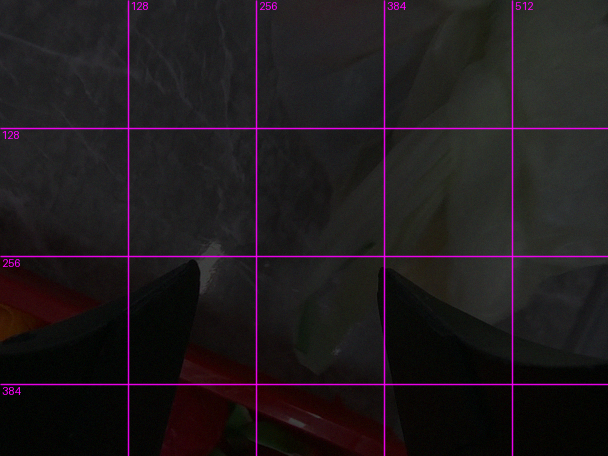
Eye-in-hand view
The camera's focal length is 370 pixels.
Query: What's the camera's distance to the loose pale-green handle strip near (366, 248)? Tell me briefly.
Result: Maybe 17.1 centimeters.
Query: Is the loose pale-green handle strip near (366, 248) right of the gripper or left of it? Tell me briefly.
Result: Right.
